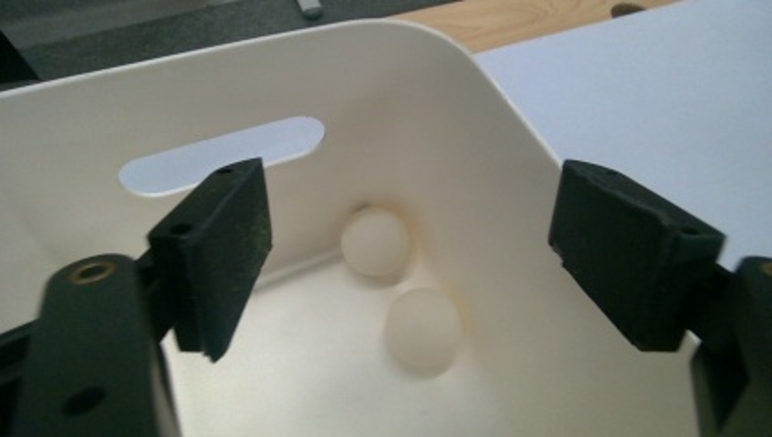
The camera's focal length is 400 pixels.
[request] What's the small white ball at pixel (375,244)'s width? A rough figure will do. Spell it out.
[reply] four centimetres
[request] Tell me: the small white ball at pixel (375,244) or the white bin at pixel (430,150), which is nearer the camera?
[reply] the white bin
